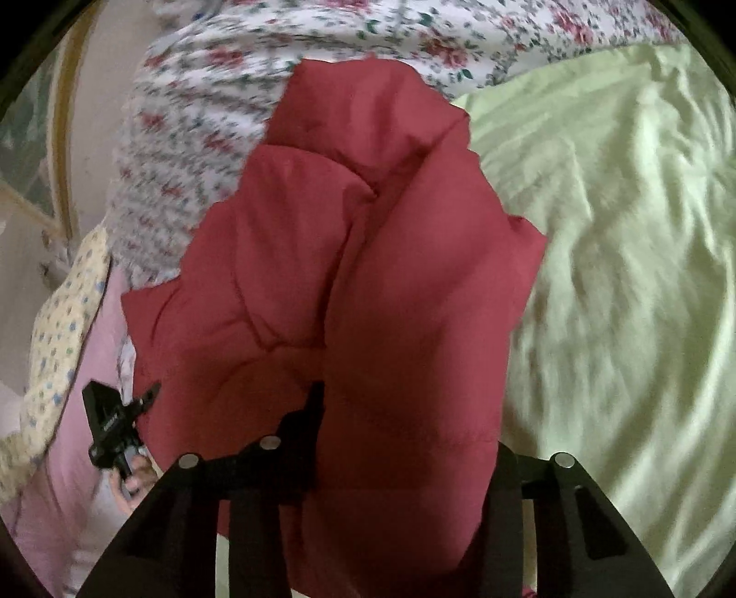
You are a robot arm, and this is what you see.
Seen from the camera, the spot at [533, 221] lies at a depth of 0.151 metres.
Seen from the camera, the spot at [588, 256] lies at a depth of 0.122 metres.
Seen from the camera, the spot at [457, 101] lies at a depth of 0.218 metres.
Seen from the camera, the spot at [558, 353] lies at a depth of 0.124 metres.
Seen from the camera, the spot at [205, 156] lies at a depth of 0.294 metres.
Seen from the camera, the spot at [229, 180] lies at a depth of 0.338 metres.
